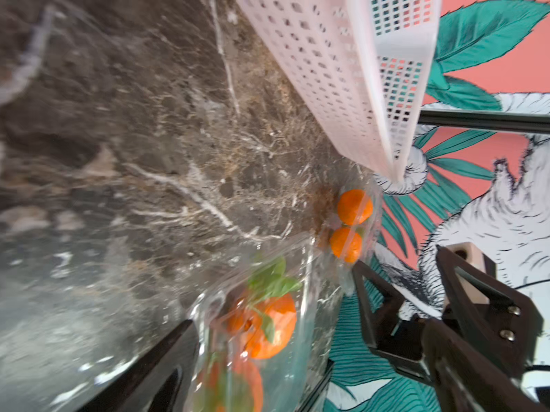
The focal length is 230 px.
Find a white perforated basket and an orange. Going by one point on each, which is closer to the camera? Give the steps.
White perforated basket: pixel (352, 50), depth ~ 14.2 cm
Orange: pixel (349, 203), depth ~ 40.1 cm
Comparison: 14.2 < 40.1
Closer: white perforated basket
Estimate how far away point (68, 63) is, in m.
0.099
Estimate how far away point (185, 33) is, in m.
0.138
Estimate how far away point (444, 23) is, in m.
0.420
